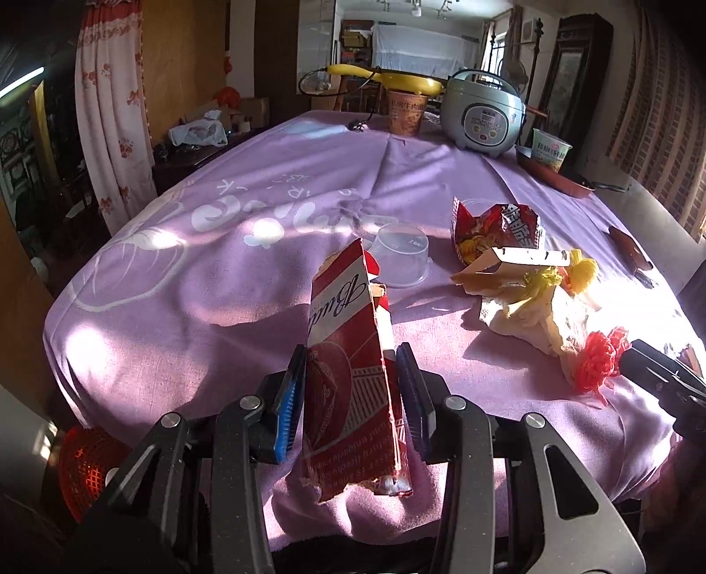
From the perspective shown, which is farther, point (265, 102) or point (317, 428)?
point (265, 102)

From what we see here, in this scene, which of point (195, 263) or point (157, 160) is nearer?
point (195, 263)

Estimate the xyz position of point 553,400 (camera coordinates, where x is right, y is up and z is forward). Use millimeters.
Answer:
(142, -84, 140)

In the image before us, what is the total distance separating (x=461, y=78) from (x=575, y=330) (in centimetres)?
65.5

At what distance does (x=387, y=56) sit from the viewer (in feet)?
11.670

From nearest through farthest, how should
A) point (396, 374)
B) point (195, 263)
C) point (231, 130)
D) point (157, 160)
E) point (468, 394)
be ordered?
point (396, 374), point (468, 394), point (195, 263), point (157, 160), point (231, 130)

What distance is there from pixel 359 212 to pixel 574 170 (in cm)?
73.9

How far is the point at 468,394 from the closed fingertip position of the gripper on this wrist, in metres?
0.084

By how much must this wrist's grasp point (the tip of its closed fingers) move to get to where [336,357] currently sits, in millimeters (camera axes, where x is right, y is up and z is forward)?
(-6, 7, -32)

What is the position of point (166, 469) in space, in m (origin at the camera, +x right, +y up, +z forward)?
(-0.047, -0.047, 0.043)

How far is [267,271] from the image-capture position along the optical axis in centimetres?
21.6

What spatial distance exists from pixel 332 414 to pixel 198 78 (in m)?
2.482

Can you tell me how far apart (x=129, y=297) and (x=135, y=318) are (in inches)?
1.32

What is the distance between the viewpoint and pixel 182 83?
1302 millimetres

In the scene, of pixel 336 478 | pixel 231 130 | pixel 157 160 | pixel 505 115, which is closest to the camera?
pixel 336 478

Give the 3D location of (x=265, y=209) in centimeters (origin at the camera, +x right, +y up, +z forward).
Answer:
(-9.8, 8.1, 28.2)

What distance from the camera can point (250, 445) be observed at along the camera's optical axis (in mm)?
62

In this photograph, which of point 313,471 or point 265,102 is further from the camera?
point 265,102

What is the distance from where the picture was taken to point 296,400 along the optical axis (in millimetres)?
90

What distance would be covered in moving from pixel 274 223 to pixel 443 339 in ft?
0.633

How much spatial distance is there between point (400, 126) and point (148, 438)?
70.8 centimetres

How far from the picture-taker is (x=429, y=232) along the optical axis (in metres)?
0.278

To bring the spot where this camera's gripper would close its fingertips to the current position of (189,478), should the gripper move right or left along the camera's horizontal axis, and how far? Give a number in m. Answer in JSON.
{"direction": "left", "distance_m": 0.046}

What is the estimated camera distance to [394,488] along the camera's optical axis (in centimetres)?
6.6

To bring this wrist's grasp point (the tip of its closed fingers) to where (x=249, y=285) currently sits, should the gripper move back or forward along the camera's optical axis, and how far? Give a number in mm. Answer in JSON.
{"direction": "forward", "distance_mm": 73}

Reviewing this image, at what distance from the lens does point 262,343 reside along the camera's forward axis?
163 millimetres

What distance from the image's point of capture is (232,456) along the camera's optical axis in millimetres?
52
